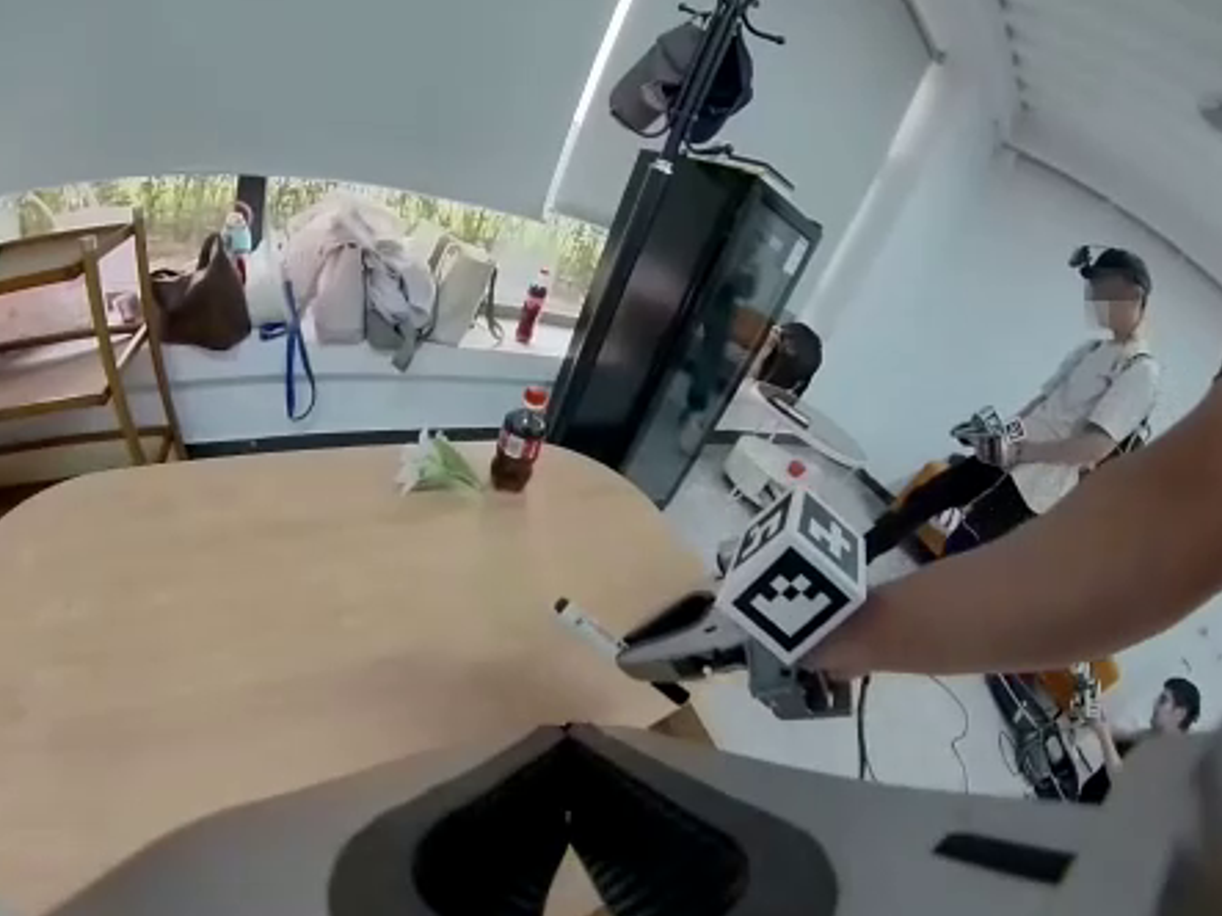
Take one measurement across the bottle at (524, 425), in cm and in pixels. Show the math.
Real size: about 15.5 cm
Edges: (504, 489), (538, 386)
Size in pixels = sqrt((538 - 504)^2 + (489 - 386)^2) = 108 px
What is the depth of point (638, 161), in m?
0.902
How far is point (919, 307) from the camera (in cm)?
185.6
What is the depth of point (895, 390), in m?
2.148
